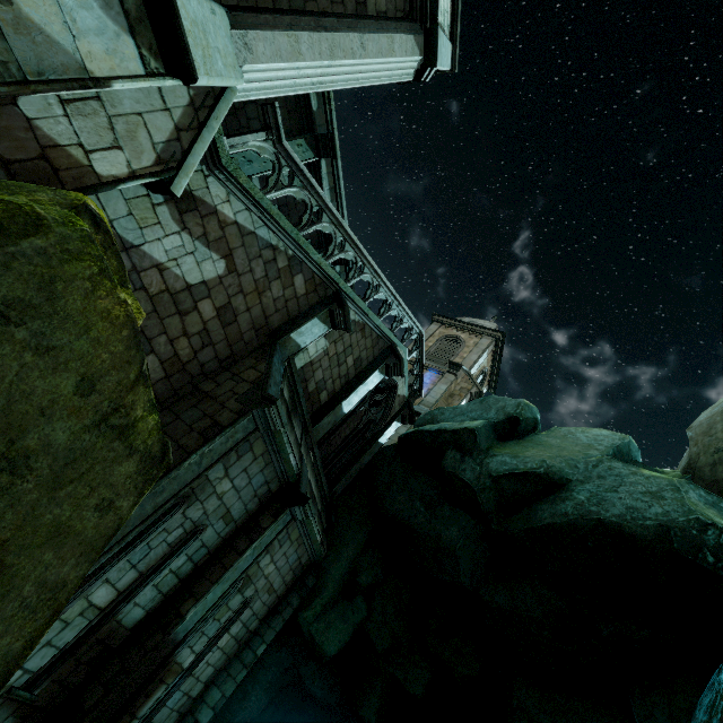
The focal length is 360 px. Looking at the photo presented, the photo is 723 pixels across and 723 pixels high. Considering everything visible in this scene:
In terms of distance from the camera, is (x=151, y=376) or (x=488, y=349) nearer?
(x=151, y=376)

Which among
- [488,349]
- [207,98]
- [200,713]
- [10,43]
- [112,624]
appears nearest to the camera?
[10,43]

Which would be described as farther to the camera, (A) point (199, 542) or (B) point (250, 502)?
(B) point (250, 502)

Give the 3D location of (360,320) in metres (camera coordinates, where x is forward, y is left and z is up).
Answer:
(10.98, 0.02, 1.25)

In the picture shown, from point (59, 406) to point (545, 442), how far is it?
10608 millimetres

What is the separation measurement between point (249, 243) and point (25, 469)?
6.07 meters

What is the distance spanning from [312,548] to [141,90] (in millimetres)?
10827

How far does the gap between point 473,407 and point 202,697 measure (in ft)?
34.4

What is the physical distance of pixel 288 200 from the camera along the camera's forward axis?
10.5 meters

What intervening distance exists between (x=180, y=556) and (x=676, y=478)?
32.4ft

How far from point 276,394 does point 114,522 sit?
198 inches

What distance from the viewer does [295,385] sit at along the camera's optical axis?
8867 millimetres

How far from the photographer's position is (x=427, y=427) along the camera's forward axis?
11.9 m

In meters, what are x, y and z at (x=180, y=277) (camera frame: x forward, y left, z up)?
(6.21, 3.12, 1.45)

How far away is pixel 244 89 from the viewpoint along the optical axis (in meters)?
5.40

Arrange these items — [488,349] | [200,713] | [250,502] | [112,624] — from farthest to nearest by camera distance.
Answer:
[488,349]
[200,713]
[250,502]
[112,624]

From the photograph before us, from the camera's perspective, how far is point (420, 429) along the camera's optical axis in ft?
39.1

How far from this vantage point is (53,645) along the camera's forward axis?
5422mm

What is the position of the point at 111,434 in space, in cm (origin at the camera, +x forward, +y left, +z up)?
(219, 152, -44)

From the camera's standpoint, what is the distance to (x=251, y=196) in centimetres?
661

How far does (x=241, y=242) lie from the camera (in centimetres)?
693

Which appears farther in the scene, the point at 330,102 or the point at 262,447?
the point at 330,102

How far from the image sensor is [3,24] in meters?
2.80
